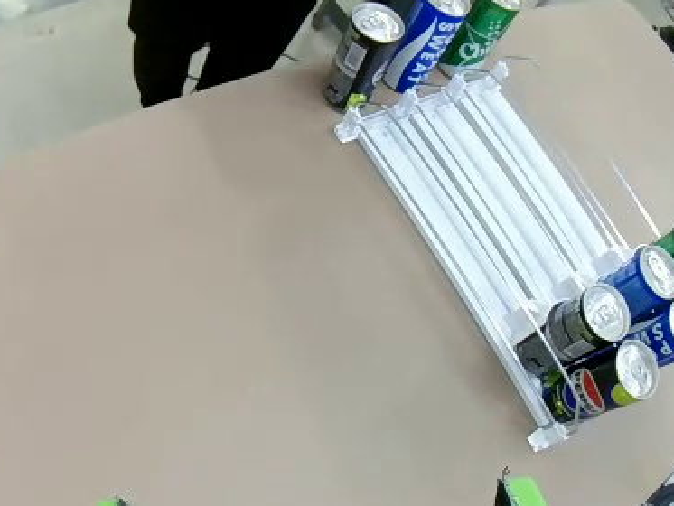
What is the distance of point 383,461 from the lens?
542 mm

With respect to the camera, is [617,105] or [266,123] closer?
[266,123]

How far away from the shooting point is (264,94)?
0.665 m

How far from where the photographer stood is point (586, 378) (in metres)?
0.548

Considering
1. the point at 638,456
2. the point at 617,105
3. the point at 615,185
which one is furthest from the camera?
the point at 617,105

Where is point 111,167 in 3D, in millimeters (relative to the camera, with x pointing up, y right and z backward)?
(82, -206, -577)

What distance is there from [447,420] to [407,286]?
132 mm

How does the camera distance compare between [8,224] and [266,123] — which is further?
[266,123]

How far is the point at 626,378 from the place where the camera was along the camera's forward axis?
0.508m

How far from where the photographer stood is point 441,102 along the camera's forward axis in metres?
0.727

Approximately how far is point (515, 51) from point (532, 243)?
296 millimetres

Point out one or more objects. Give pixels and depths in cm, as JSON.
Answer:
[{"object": "rack", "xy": [465, 179], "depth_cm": 69.2}]

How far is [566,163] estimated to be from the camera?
76.7 centimetres

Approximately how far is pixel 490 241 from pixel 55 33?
150.5 centimetres

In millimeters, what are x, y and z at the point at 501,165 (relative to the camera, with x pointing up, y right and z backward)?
(100, 186, -721)

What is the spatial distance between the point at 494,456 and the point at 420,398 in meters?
0.092

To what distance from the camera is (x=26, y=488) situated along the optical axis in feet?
1.448

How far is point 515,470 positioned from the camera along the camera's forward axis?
57.9 cm
